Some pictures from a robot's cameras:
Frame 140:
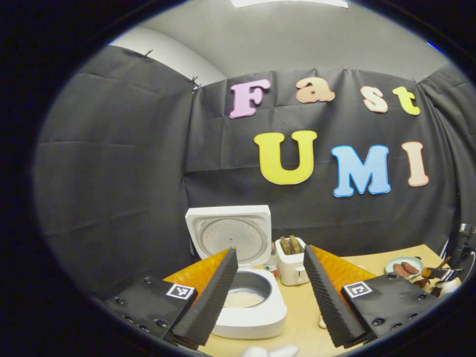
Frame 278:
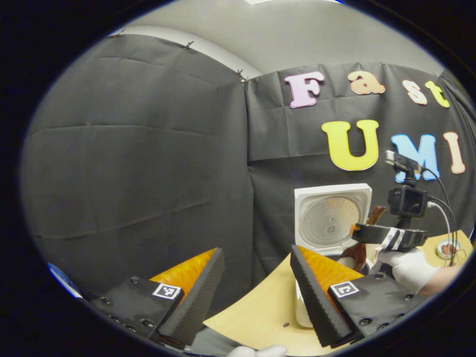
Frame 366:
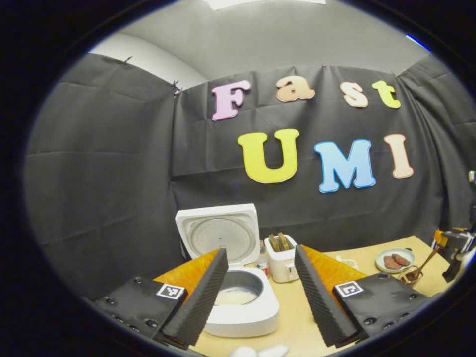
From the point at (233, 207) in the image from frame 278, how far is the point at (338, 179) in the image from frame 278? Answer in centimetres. Around 69.1 cm.
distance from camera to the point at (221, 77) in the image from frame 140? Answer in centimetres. Around 261.3 cm.
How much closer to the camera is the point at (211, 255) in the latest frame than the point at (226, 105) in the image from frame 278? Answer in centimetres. 91.8 cm.
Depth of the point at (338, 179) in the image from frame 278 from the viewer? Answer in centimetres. Around 81.9 cm.
